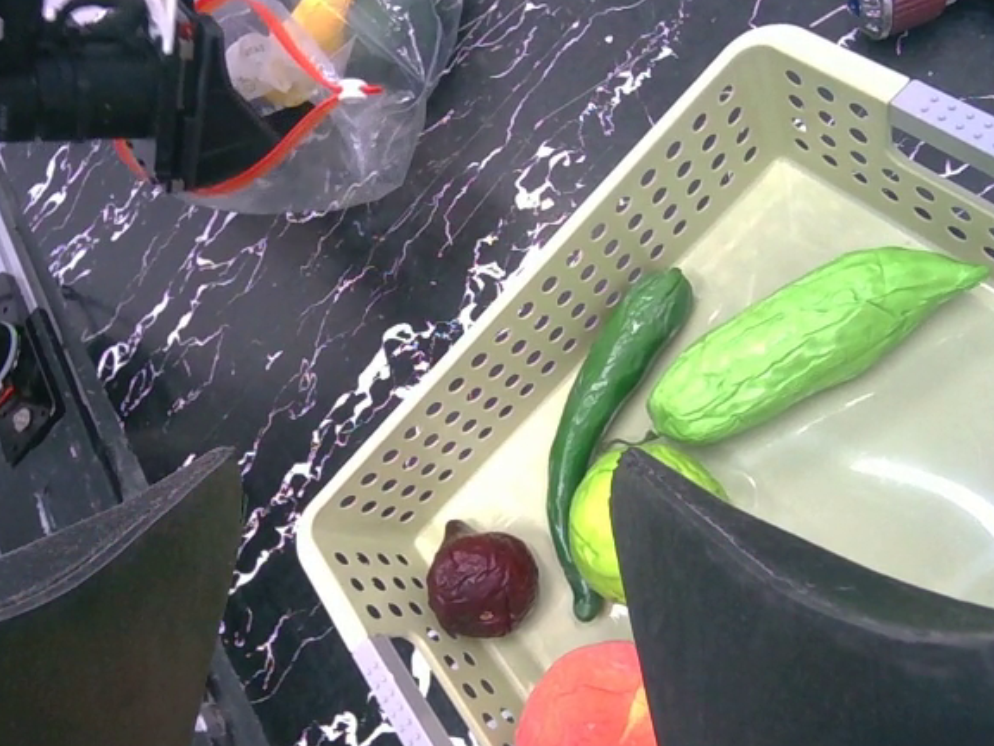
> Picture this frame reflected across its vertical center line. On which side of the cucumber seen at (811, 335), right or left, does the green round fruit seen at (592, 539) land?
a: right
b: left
a
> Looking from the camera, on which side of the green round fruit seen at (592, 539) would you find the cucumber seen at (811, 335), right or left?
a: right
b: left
a
